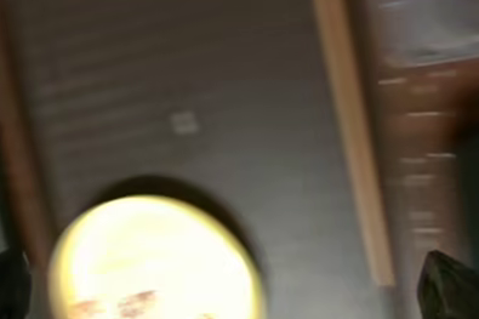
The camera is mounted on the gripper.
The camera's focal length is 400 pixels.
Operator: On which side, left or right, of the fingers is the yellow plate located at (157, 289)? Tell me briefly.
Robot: Should be left.
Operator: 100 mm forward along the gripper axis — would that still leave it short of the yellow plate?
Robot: Yes.
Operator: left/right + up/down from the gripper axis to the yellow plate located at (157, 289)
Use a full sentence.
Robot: The gripper should go 56 mm to the left and 191 mm down.
